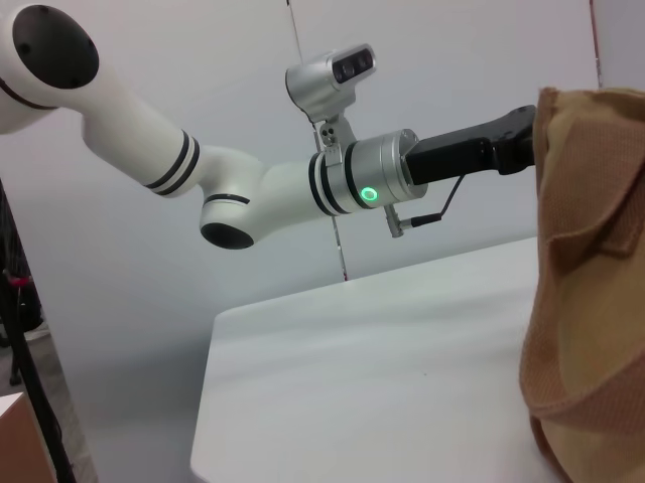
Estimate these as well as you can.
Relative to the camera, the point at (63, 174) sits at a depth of 80.0 centimetres.
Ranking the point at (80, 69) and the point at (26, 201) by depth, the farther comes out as the point at (26, 201).
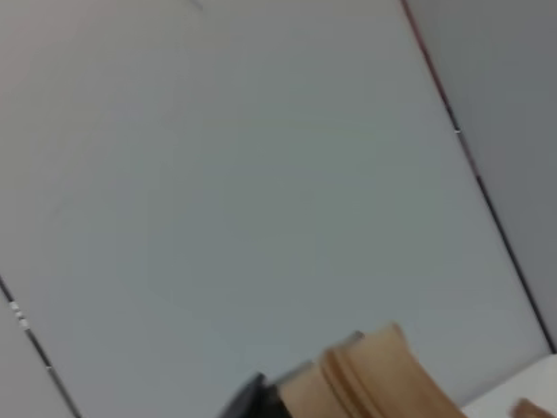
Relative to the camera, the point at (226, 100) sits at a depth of 66.5 centimetres.
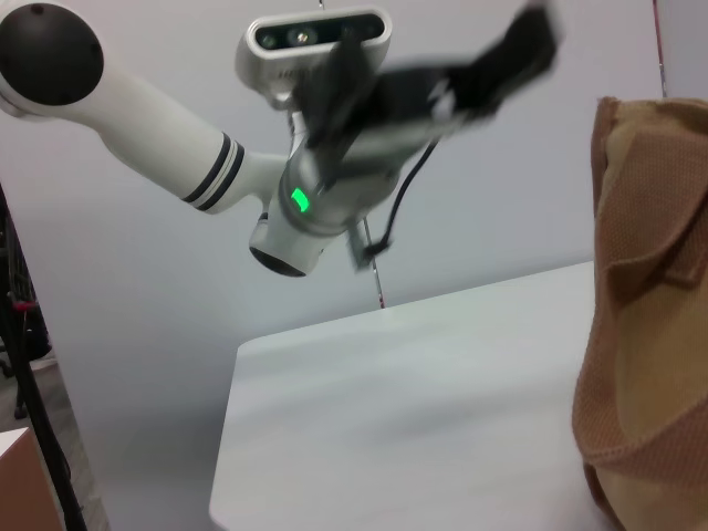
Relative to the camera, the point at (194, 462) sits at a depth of 88.7 centimetres.
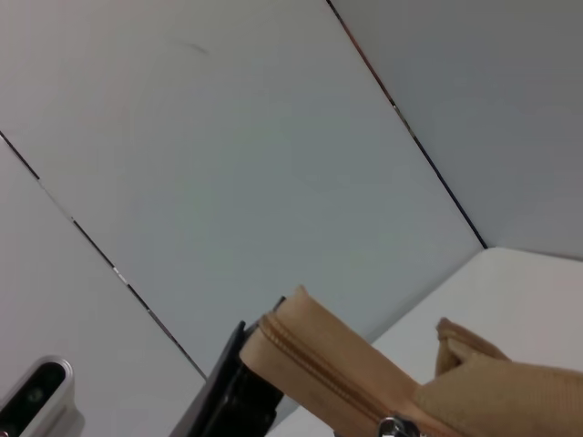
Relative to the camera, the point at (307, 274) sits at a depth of 69.5 centimetres.
